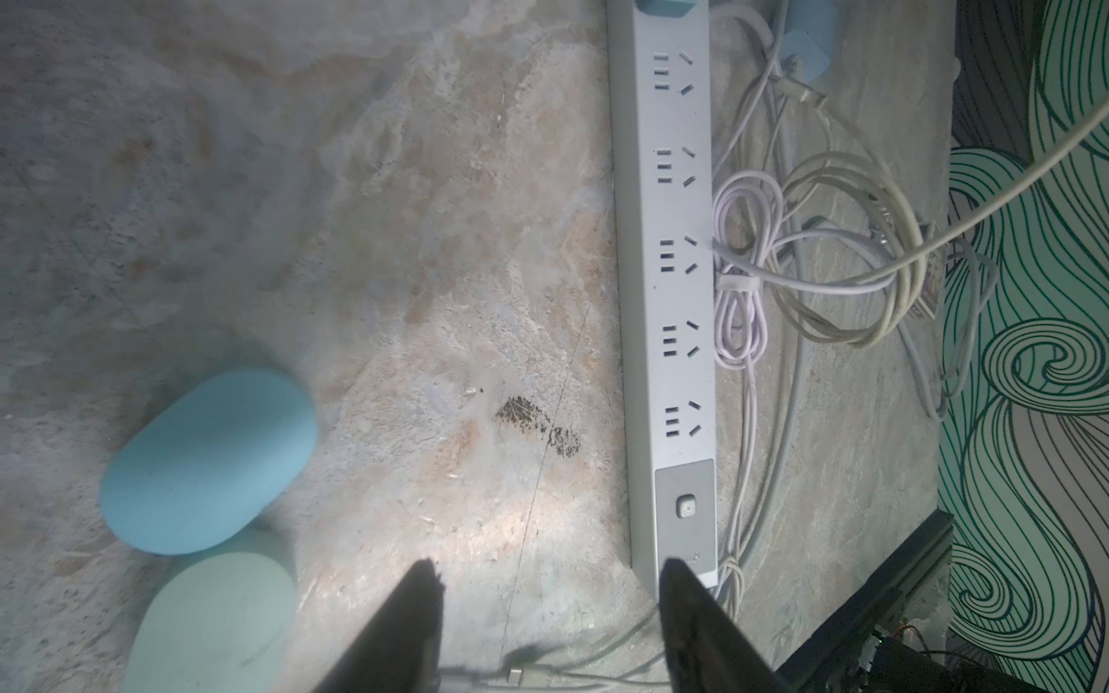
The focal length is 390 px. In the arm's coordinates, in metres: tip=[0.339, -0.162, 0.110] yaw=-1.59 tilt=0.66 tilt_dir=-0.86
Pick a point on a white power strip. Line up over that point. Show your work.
White power strip: at (666, 299)
Going straight down, the gripper lands at: (438, 458)
Error right in the picture ≈ 0.114 m
Error up in the picture ≈ 0.072 m
Picture right, in the arm's axes = (cos(yaw), sin(yaw)) = (cos(-1.59), sin(-1.59)) = (-0.019, -1.000)
Picture up, in the arm's axes = (-sin(yaw), cos(yaw)) = (1.000, -0.019)
Move = error right * picture right + error up * picture up = 0.114 * (-0.019, -1.000) + 0.072 * (1.000, -0.019) = (0.070, -0.115) m
Goal = tip + move = (0.339, -0.162) + (0.070, -0.115) = (0.409, -0.277) m
Length of the move = sqrt(0.070^2 + (-0.115)^2) = 0.135 m
Lined up before moving (within 0.02 m)? 0.135 >= 0.02, so no
